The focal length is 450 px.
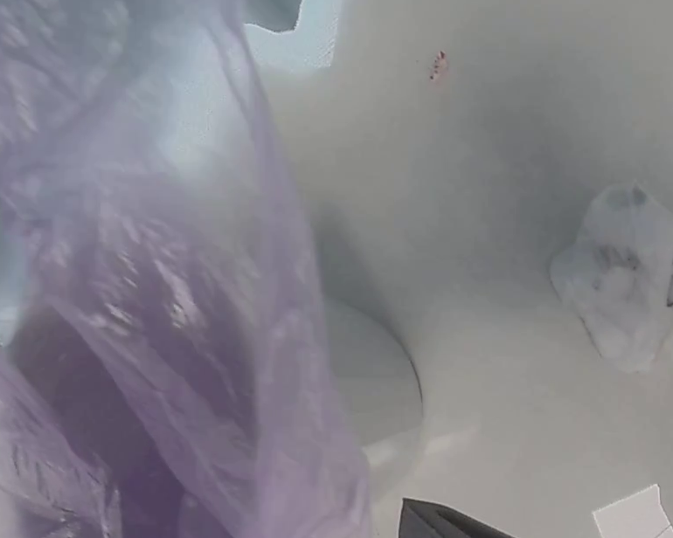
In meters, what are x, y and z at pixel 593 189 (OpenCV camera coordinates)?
(0.189, -0.058, 0.325)

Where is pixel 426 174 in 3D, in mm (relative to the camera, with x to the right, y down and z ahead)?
(79, -81, 400)

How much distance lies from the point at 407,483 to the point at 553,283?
18.6 centimetres

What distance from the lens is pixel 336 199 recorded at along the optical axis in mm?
441

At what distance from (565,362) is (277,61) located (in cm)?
42.5

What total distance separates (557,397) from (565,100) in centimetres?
21.9

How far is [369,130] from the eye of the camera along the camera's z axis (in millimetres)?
436

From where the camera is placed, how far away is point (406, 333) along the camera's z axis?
382mm

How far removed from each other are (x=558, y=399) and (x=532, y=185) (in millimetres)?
157

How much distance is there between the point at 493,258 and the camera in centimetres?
36.1

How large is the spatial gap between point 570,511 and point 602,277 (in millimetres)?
150

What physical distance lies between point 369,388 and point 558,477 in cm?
14.4

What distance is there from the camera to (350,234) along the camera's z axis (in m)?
0.43

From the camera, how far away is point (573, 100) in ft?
1.12

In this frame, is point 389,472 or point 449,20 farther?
point 449,20

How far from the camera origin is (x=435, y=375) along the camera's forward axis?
0.36m

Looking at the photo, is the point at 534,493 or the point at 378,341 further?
the point at 378,341

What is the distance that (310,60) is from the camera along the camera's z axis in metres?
0.49

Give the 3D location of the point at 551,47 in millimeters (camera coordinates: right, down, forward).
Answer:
(184, -177, 354)

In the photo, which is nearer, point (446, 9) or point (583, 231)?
point (583, 231)

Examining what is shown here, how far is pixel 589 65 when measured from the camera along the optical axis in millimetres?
336
